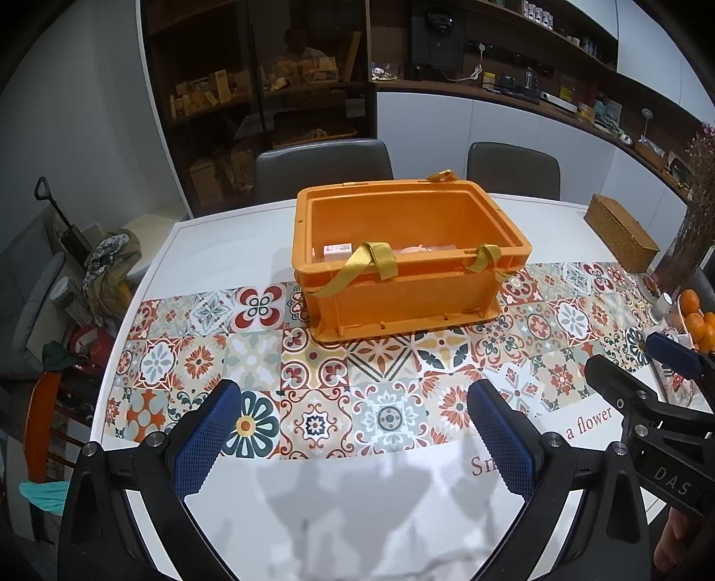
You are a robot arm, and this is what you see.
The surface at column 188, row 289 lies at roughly 19in from the camera.
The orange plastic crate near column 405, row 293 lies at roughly 13in from the camera.
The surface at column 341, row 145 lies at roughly 26in from the camera.
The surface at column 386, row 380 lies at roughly 14in from the camera.
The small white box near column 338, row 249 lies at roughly 18in from the camera.
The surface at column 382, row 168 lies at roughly 27in from the camera.
